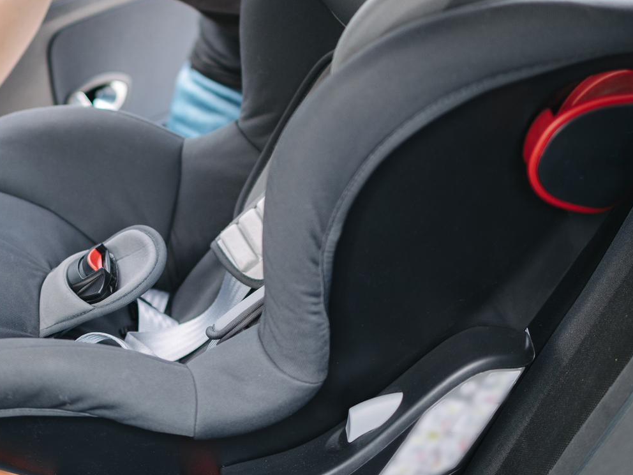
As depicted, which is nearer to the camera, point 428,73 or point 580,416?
point 428,73

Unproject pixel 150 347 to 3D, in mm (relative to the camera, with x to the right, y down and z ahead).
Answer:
(-216, 142, 1092)

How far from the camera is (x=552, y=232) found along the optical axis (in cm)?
84

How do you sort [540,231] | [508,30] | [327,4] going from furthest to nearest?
[327,4] → [540,231] → [508,30]

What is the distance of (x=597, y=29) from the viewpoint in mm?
714

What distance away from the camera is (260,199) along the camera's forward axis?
1058 millimetres

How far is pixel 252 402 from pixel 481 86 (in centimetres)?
36

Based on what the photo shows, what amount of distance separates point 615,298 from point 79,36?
62.2 inches

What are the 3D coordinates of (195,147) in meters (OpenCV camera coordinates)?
(-0.18, -0.14, 1.26)

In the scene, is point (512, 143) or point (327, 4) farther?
point (327, 4)

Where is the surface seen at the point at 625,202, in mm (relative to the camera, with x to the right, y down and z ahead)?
(301, -37, 880)

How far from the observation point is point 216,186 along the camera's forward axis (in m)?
1.24

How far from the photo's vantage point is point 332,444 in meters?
0.89

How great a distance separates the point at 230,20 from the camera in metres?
1.65

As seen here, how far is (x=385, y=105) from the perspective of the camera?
2.32 feet

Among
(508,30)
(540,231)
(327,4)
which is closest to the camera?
(508,30)

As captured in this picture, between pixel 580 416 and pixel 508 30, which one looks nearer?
pixel 508 30

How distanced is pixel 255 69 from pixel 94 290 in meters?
0.38

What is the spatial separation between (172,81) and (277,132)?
1.28m

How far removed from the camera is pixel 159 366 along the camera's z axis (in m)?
0.84

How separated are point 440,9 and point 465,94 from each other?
82 mm

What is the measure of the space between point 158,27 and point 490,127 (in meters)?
1.67

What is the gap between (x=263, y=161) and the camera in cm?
116
